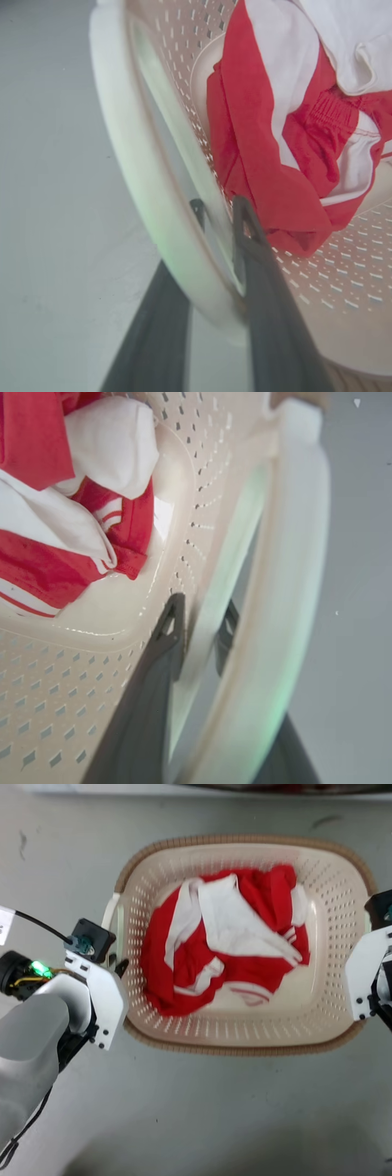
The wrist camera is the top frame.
the point at column 99, row 265 depth (from camera) = 26.8 cm
the point at column 290, row 64 distance from viewpoint = 15.2 cm
the point at column 391, row 168 camera distance = 21.7 cm
the point at column 111, row 204 depth value = 26.0 cm
depth order the point at column 237, row 40 vs the point at column 19, row 242 - farther = the point at column 19, row 242
